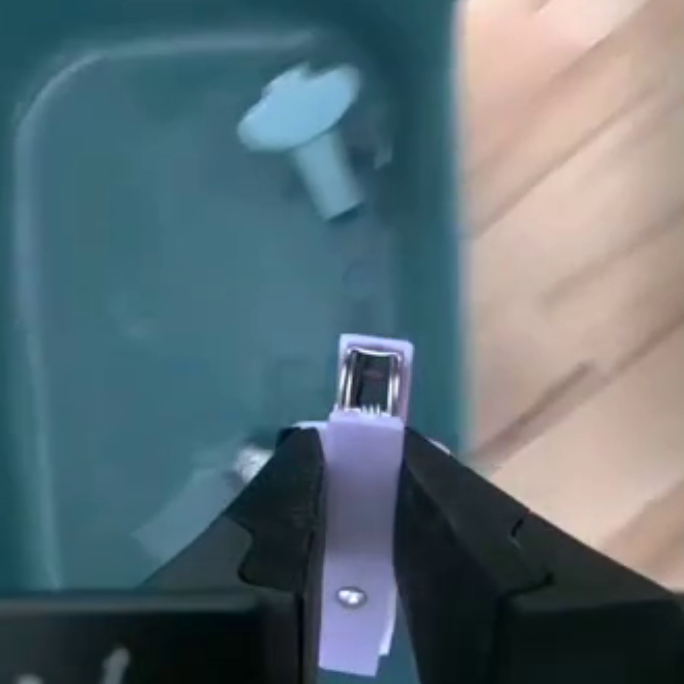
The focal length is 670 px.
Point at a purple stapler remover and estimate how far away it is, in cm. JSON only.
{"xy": [367, 417], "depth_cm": 9.7}
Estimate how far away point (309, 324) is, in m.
0.251
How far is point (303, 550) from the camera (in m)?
0.067
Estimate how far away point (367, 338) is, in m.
0.102
